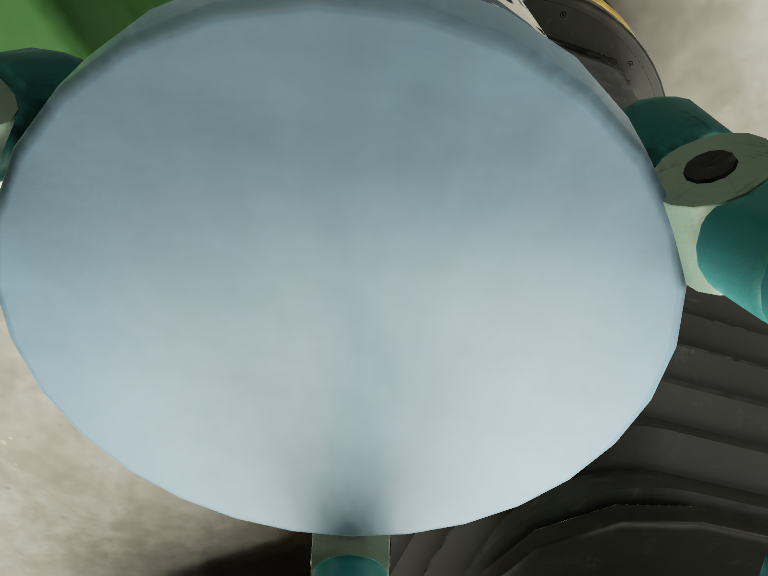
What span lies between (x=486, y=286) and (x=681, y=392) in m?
0.39

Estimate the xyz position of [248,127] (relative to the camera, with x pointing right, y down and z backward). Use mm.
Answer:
(-17, -20, -90)

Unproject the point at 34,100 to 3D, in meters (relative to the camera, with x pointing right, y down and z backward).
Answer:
(-0.049, -0.026, -0.101)

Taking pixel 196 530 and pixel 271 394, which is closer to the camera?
pixel 271 394

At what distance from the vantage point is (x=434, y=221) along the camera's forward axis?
0.320 feet

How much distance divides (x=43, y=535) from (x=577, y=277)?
8.027 feet

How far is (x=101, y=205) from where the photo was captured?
9.8 centimetres

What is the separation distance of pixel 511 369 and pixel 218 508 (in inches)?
2.59

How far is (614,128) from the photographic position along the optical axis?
89 millimetres

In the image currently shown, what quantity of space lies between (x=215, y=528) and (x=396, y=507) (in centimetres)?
218.4

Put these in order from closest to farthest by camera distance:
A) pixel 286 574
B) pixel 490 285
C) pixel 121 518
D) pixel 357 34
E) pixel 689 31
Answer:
pixel 357 34, pixel 490 285, pixel 689 31, pixel 121 518, pixel 286 574

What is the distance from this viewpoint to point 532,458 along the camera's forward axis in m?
0.13

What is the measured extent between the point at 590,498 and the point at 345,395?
29.4 centimetres

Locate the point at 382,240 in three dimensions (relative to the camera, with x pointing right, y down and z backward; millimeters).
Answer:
(0, -7, -100)

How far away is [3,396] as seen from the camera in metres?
1.81

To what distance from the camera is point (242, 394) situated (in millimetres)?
120

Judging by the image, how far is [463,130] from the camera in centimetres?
8.9

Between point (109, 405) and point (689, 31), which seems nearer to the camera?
point (109, 405)

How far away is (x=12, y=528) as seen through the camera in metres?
2.15

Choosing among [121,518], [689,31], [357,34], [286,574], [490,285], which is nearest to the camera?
[357,34]

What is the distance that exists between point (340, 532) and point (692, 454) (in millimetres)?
323

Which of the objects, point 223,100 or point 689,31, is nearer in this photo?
point 223,100

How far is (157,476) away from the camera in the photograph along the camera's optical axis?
5.29 inches
